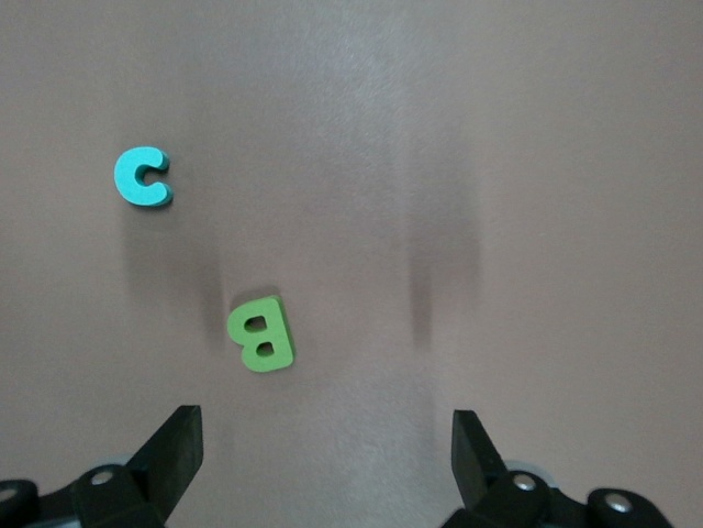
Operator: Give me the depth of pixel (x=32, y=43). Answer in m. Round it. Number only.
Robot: 0.18
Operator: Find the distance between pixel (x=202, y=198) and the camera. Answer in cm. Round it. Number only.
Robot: 19
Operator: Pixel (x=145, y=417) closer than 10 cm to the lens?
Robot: no
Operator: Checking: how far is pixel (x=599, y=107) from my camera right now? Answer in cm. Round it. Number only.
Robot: 19
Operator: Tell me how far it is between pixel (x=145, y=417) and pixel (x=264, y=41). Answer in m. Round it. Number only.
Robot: 0.18
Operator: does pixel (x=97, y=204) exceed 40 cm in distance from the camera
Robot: no
